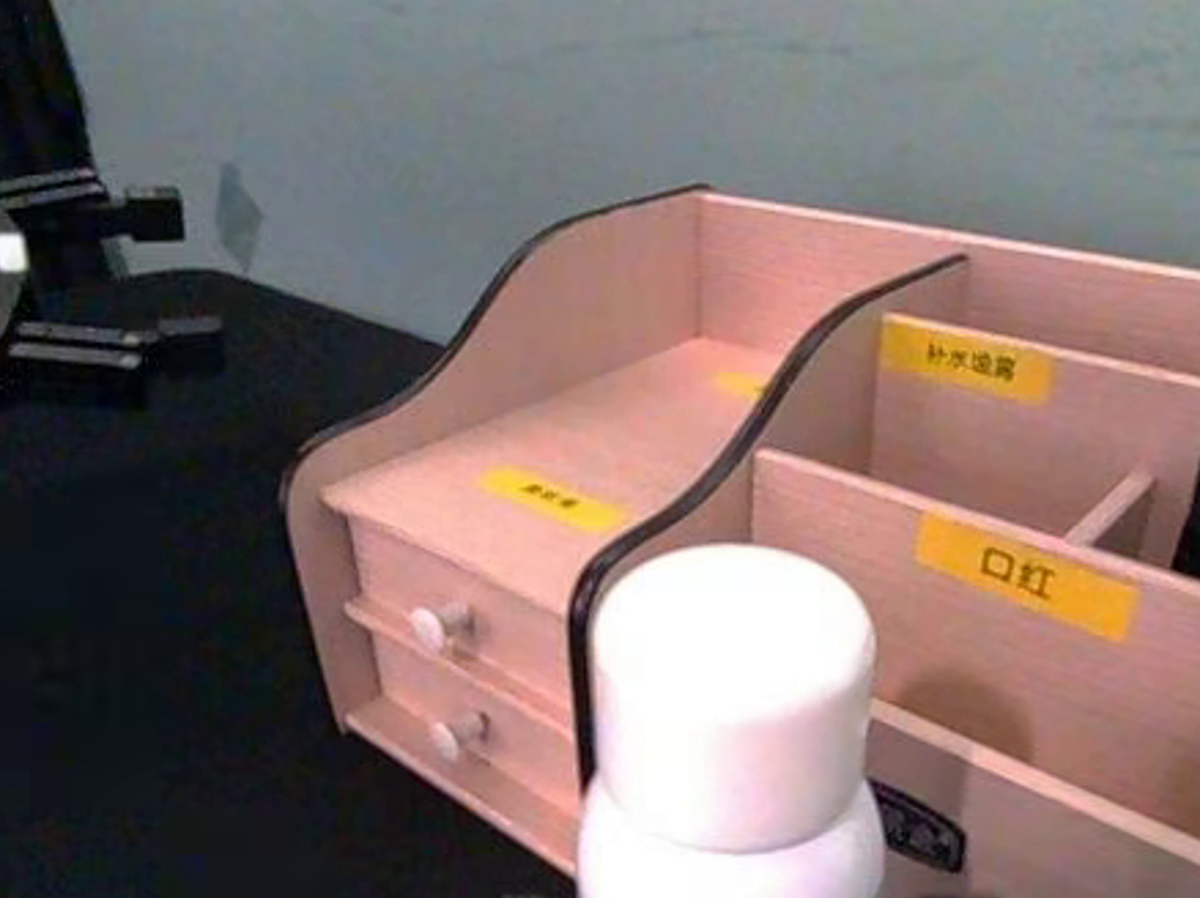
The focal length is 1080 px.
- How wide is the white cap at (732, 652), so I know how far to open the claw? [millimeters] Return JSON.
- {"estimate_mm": 33}
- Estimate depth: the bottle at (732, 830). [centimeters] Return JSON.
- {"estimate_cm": 13.1}
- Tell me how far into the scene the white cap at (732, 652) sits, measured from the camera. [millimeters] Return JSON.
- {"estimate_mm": 127}
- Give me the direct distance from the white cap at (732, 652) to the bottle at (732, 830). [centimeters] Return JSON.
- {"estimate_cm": 2.2}
